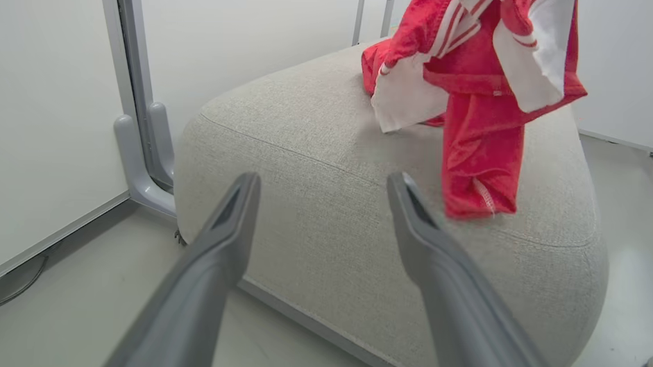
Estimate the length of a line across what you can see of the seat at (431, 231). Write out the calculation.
Actual size ≈ 53.2 cm
Edges: (175, 152), (606, 285)
Size in the image = √((606 - 175)² + (285 - 152)²) = 451 px
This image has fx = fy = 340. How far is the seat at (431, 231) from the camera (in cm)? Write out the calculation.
Depth = focal length × actual size / size in the image = 340 × 53.2 / 451 = 40.1 cm
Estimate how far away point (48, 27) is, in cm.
47.4
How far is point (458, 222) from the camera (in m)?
0.328
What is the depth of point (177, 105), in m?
0.749
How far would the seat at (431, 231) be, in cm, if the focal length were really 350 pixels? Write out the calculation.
Depth = focal length × actual size / size in the image = 350 × 53.2 / 451 = 41.3 cm
